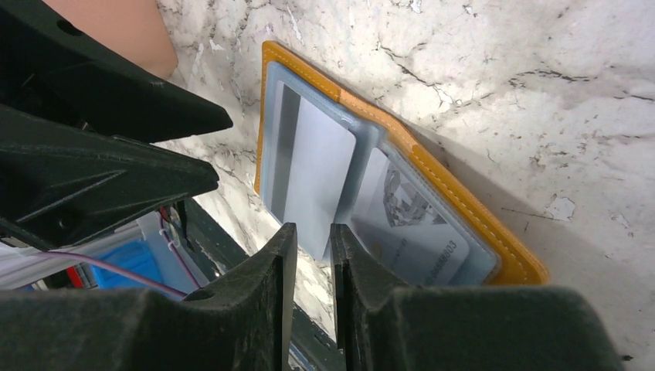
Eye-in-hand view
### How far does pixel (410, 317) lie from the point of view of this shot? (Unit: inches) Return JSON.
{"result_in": 1.2}

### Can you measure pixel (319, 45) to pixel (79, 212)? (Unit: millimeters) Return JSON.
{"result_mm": 134}

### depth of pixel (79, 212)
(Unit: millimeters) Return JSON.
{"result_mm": 153}

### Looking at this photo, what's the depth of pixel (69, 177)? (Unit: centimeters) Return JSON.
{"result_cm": 13.5}

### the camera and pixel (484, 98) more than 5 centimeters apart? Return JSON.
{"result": true}

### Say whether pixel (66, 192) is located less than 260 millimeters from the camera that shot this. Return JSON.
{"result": true}

